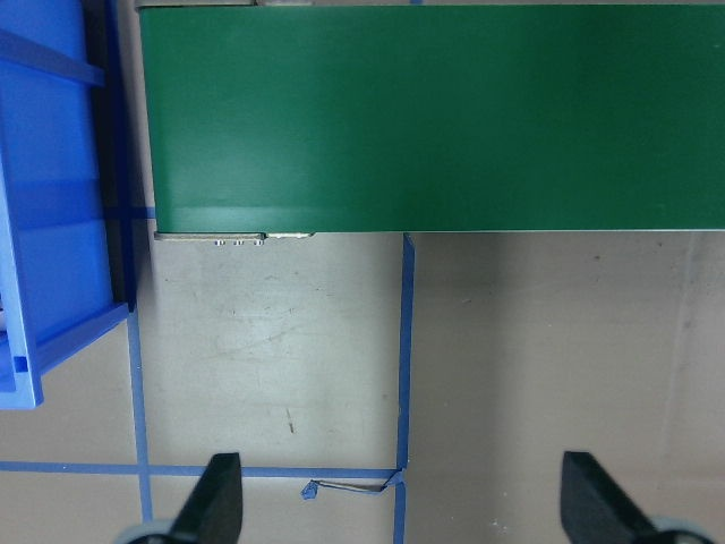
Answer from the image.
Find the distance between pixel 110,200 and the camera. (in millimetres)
Somewhere near 437 mm.
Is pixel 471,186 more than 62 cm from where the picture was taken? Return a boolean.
false
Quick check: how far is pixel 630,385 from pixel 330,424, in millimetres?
Estimated: 270 mm.
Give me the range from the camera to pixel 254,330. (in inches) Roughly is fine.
It's roughly 18 in from the lens.
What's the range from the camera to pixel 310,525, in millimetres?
Pixel 310,525 sits about 496 mm away.
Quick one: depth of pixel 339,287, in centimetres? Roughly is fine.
Looks like 45 cm.
